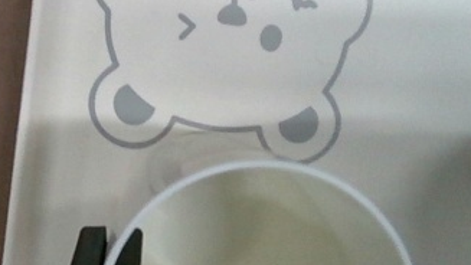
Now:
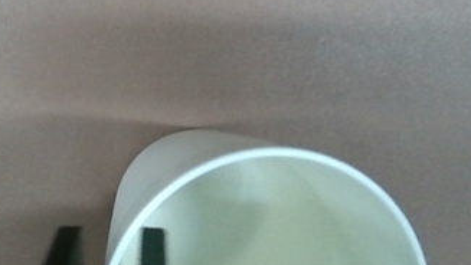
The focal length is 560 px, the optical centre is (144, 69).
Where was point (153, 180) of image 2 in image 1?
moved
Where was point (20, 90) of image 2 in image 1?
out of view
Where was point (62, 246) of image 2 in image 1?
on the gripper
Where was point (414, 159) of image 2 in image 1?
out of view
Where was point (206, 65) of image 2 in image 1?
out of view
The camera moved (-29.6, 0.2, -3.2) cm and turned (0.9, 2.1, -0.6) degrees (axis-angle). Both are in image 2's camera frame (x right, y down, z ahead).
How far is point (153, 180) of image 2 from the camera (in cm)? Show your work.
In image 1: it moved, so can't triangulate
Depth ≈ 14.0 cm
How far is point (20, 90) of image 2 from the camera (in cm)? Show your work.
In image 1: out of view, so can't triangulate
Depth ≈ 19.5 cm
